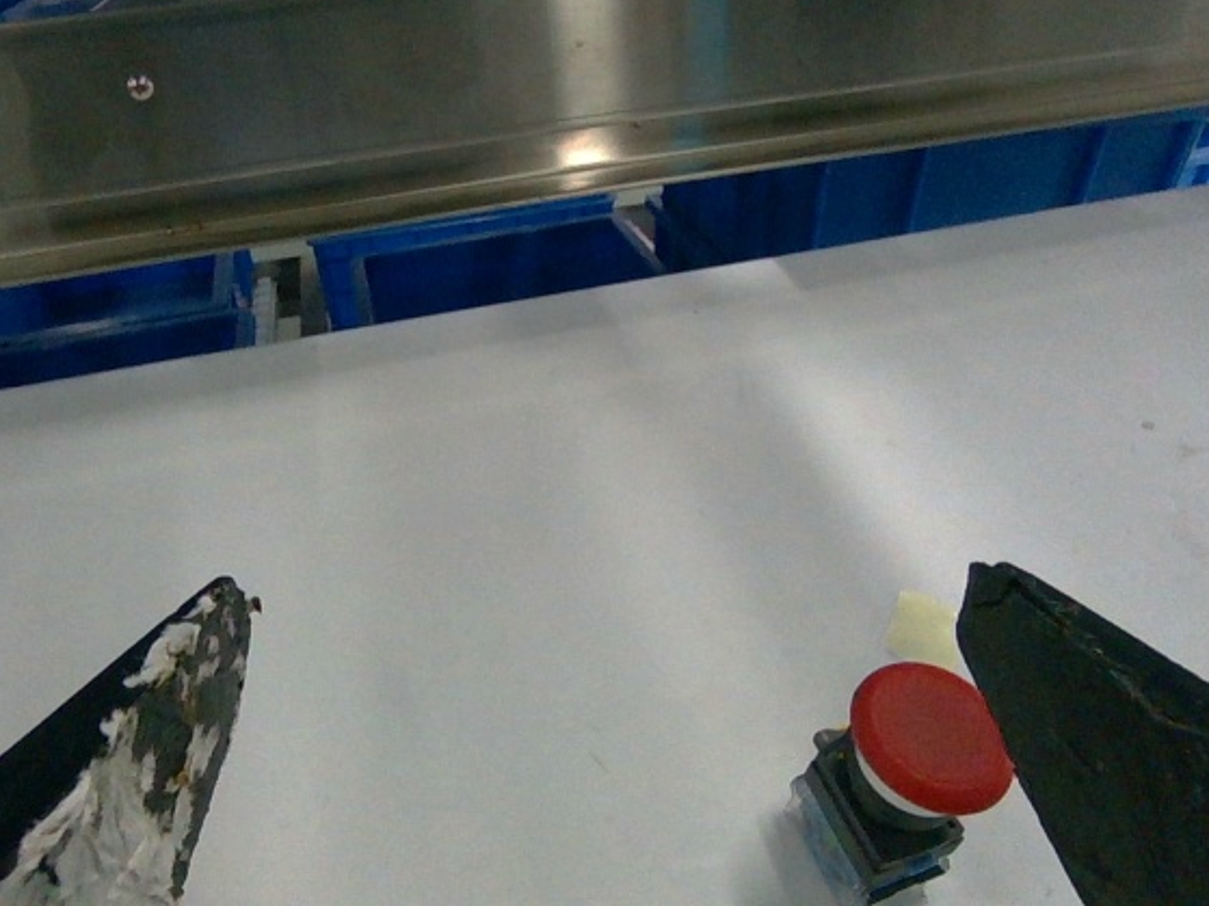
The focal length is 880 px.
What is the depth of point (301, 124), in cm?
34.5
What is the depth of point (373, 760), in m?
0.281
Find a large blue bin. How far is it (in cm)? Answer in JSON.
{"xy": [370, 262], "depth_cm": 101.2}
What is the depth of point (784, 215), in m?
0.789
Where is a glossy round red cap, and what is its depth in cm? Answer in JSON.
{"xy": [928, 734], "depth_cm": 20.6}
